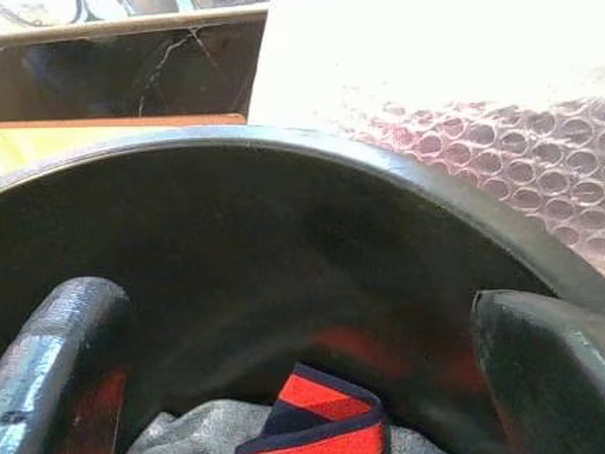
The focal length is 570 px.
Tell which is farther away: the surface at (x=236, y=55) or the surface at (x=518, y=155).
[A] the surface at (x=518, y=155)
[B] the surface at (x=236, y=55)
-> [B]
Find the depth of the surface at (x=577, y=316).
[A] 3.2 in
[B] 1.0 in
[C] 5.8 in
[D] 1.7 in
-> [A]
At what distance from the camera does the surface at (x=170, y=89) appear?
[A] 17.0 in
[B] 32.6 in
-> [A]
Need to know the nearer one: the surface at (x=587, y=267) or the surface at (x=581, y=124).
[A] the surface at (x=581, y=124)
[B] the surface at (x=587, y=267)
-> [B]
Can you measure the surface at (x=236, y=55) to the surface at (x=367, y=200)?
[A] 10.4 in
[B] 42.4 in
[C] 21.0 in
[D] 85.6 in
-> [A]
